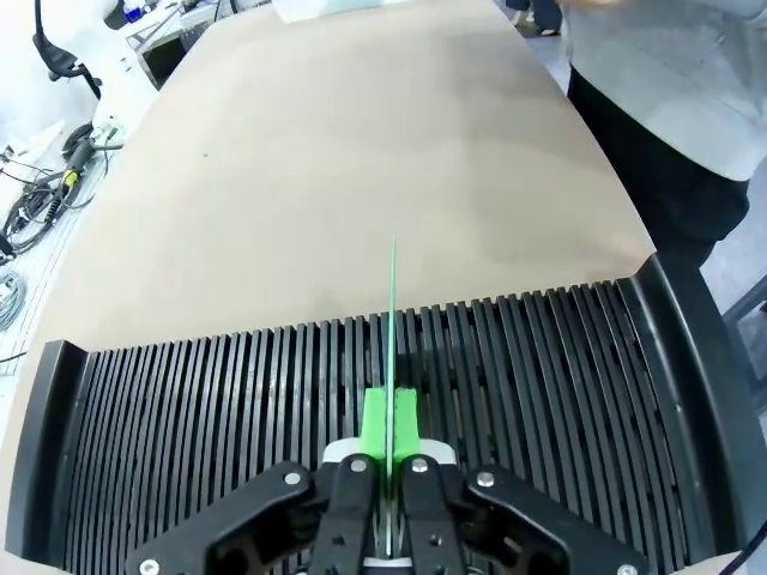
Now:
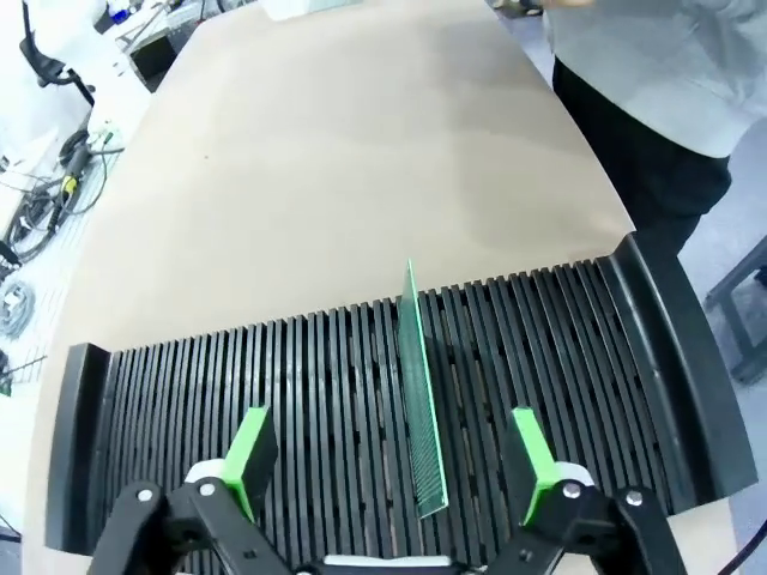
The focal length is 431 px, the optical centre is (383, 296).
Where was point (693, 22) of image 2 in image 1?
[718, 34]
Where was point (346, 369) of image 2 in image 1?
[336, 388]
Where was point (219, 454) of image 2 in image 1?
[191, 473]
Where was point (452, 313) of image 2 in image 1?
[457, 332]
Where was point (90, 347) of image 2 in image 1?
[66, 345]
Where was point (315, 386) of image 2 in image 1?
[300, 405]
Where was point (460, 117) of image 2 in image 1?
[474, 126]
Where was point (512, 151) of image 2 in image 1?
[527, 163]
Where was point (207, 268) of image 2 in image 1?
[196, 270]
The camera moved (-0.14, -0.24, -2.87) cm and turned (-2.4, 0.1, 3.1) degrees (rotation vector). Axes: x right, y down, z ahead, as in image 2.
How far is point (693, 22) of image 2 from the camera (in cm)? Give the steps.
Same point in image 1: (718, 34)
Lens distortion: too large to triangulate
Depth by eye ≈ 23.8 cm
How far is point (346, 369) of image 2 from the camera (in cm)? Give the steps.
Same point in image 1: (336, 388)
Lens distortion: small
With the camera's turn undone = (336, 388) rotated by (2.4, -0.1, -3.1) degrees = (340, 372)
Shift in x = 340 - 346 = -6 px, too small to triangulate
Depth by eye ≈ 27.4 cm
